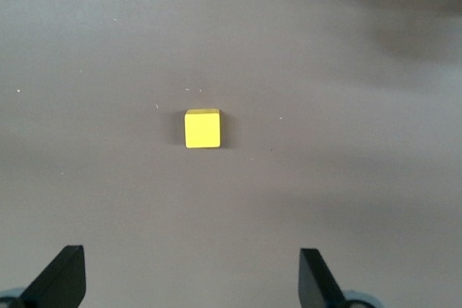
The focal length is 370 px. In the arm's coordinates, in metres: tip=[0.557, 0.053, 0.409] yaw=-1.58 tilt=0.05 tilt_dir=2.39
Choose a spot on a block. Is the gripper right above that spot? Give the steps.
Block: pixel (203, 129)
Spot straight below the gripper: (218, 127)
Error right in the image ≈ -0.022 m
Error up in the image ≈ -0.003 m
Image right, in the arm's axes = (cos(yaw), sin(yaw)) = (cos(-1.58), sin(-1.58)) = (-0.009, -1.000)
Image up, in the arm's axes = (-sin(yaw), cos(yaw)) = (1.000, -0.009)
Move = error right × image right + error up × image up = -0.022 × (-0.009, -1.000) + (-0.003) × (1.000, -0.009) = (-0.003, 0.022) m
Goal = tip + move = (0.557, 0.053) + (-0.003, 0.022) = (0.554, 0.075) m
Length of the move = √((-0.003)² + 0.022²) = 0.022 m
Lined up (within 0.02 m)? 0.022 ≥ 0.02, so no
